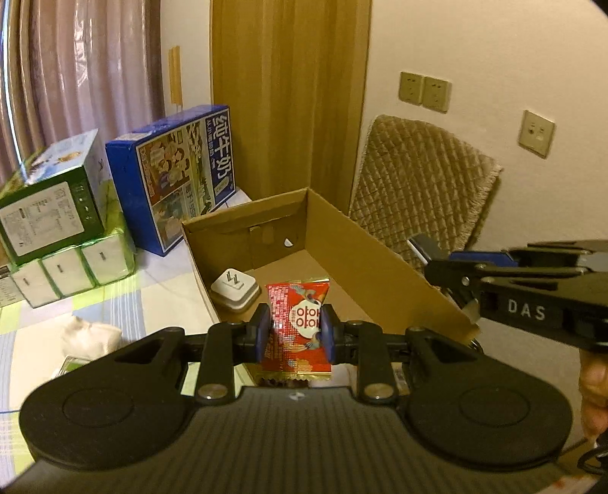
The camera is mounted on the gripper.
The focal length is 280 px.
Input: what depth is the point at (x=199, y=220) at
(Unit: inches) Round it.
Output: Roughly 15 inches.
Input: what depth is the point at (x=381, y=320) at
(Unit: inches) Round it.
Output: Roughly 15 inches.
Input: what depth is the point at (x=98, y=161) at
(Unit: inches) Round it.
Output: Roughly 17 inches.
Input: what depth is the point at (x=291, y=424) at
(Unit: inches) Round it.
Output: Roughly 2 inches.
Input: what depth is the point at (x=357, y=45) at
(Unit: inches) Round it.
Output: Roughly 28 inches.
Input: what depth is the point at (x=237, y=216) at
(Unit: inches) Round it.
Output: Roughly 16 inches.
